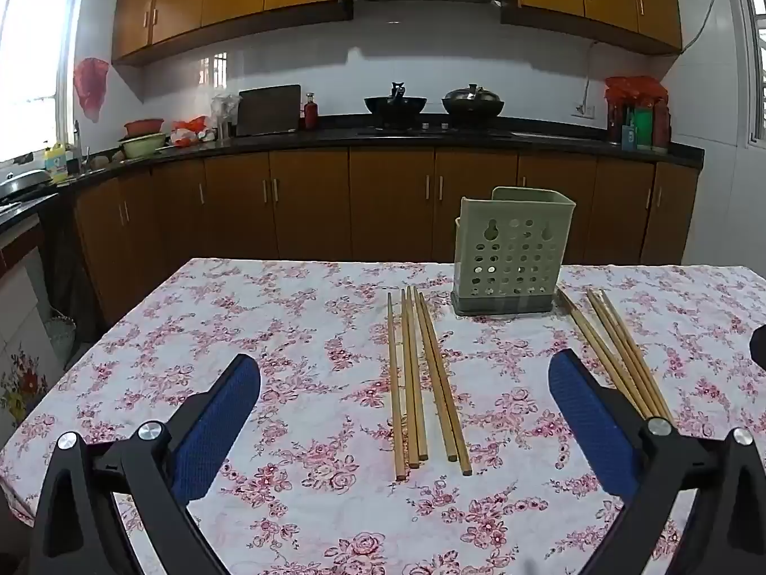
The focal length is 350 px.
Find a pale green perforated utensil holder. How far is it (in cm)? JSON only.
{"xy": [511, 258], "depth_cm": 38.3}
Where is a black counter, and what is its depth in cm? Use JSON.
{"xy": [406, 134], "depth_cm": 146.7}
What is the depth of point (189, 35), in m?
1.442
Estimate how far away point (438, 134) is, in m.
1.462
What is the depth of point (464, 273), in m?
0.389
